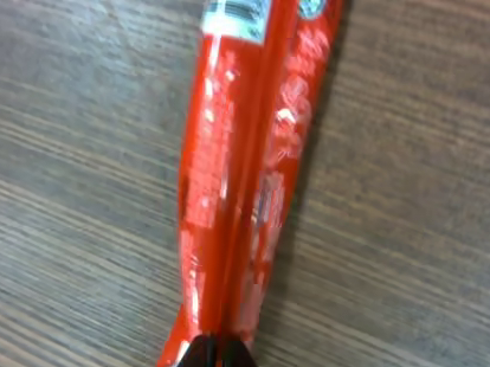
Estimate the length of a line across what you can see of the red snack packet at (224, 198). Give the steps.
True size ≈ 2.9 cm
Endpoints: (178, 189), (286, 211)
Apparent size = √((286 - 178)² + (211 - 189)²) = 110 px
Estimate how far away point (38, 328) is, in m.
0.14
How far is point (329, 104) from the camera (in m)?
0.10
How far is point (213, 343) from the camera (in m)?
0.09
